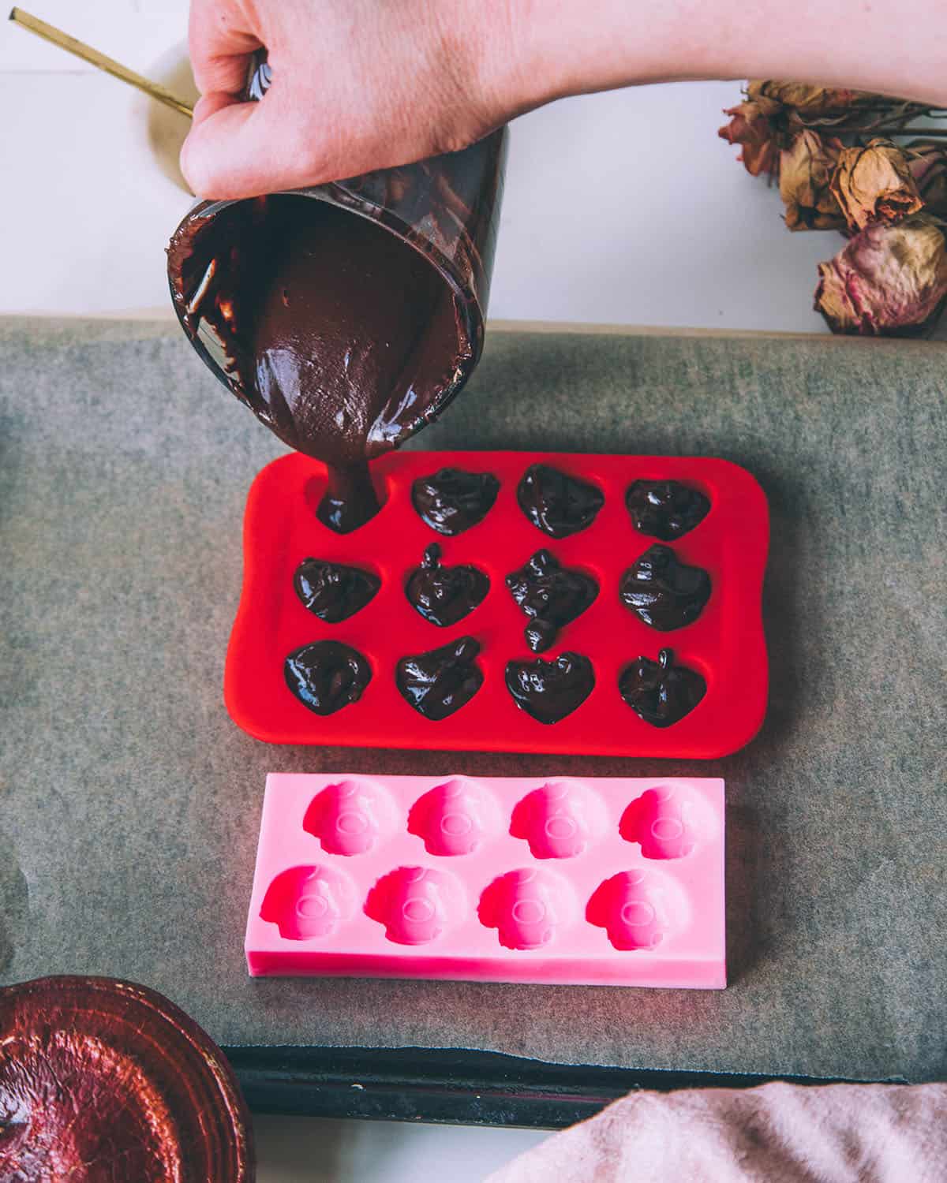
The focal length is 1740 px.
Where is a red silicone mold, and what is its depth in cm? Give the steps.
Pixel: (499, 613)
Endpoints: (239, 608), (760, 613)
Span in the image = sqrt((760 - 239)**2 + (613 - 608)**2) = 521 px
Physical span ~ 21.0 cm
Distance from the camera = focal length * physical span / span in the image = 1740 * 21.0 / 521 = 70.1 cm
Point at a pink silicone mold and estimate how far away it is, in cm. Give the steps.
Pixel: (490, 880)
Endpoints: (256, 877), (721, 884)
Span in the image = sqrt((721 - 256)**2 + (884 - 877)**2) = 465 px
Physical span ~ 17.5 cm
Distance from the camera = focal length * physical span / span in the image = 1740 * 17.5 / 465 = 65.5 cm
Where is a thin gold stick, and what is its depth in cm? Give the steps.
Pixel: (97, 61)
Endpoints: (12, 11), (192, 113)
Span in the image = sqrt((192 - 12)**2 + (113 - 11)**2) = 207 px
Physical span ~ 8.6 cm
Distance from the camera = focal length * physical span / span in the image = 1740 * 8.6 / 207 = 72.3 cm
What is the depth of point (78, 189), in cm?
85.7
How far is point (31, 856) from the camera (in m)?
0.674
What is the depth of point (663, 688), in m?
0.673
